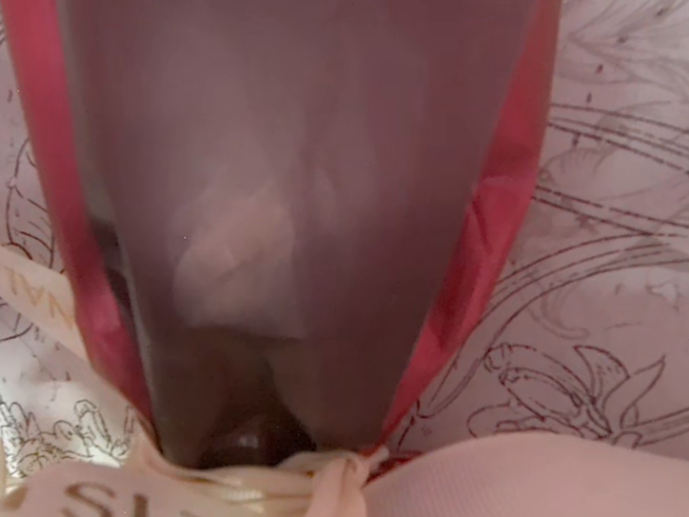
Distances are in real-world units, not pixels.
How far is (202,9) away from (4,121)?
14.1 centimetres

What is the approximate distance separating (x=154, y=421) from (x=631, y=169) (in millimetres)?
103

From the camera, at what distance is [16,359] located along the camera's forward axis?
0.19 metres

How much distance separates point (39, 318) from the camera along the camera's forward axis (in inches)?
7.26

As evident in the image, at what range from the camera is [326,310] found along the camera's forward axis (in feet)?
0.28

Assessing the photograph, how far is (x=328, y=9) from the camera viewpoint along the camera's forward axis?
0.08 meters

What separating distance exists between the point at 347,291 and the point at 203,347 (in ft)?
0.07

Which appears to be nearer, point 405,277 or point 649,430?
point 405,277

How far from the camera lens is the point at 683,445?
12.6cm

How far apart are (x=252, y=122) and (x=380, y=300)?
0.03m

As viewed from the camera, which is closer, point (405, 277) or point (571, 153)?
point (405, 277)

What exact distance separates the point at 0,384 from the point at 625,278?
0.565ft

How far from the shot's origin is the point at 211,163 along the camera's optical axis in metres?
0.08

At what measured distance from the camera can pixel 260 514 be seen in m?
0.10

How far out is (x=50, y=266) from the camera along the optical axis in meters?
0.18

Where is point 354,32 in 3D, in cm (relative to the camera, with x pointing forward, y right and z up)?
(7.6, 0.1, 2.5)

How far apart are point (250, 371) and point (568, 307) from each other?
7.3 cm

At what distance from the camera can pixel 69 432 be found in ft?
0.59

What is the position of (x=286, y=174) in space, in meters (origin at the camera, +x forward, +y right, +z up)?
(0.081, -0.007, 0.010)

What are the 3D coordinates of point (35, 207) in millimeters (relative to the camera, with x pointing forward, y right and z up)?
(187, -89, 14)
